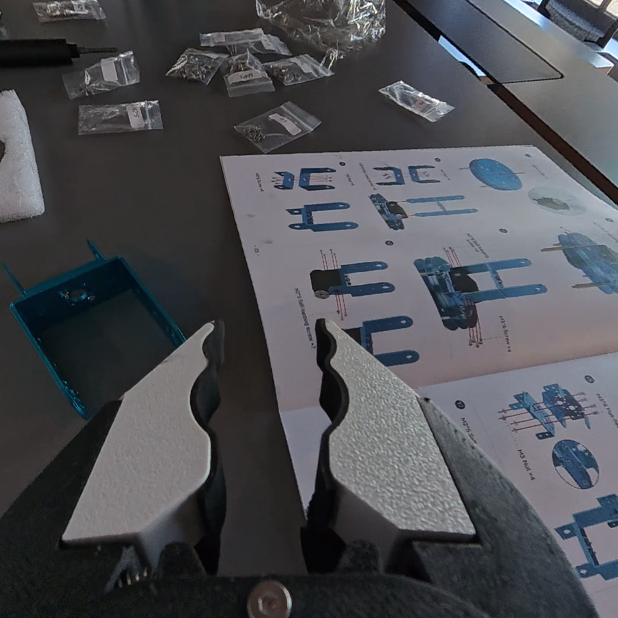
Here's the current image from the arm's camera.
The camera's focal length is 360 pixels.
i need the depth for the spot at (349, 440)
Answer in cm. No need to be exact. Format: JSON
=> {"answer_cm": 8}
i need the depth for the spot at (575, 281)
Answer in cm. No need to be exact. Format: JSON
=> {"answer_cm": 25}
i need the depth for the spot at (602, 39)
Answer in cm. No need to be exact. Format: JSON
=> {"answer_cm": 209}
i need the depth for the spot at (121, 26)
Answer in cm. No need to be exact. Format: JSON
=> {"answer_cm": 37}
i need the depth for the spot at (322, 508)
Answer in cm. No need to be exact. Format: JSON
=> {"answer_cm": 15}
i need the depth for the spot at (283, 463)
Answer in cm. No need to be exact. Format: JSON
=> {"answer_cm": 16}
